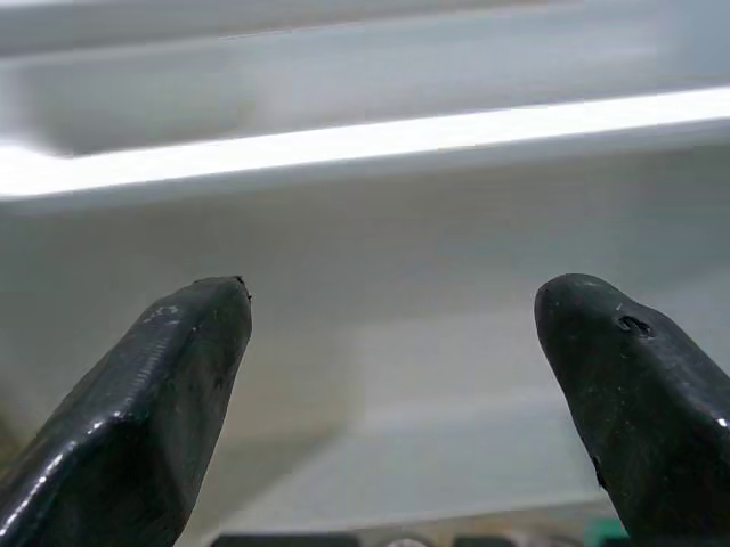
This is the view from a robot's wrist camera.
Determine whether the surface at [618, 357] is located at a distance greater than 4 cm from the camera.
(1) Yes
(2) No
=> 1
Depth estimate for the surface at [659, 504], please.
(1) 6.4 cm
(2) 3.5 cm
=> 1
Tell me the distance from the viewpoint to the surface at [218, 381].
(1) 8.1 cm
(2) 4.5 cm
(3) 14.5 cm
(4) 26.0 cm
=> 1
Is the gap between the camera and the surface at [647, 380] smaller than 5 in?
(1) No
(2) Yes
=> 2
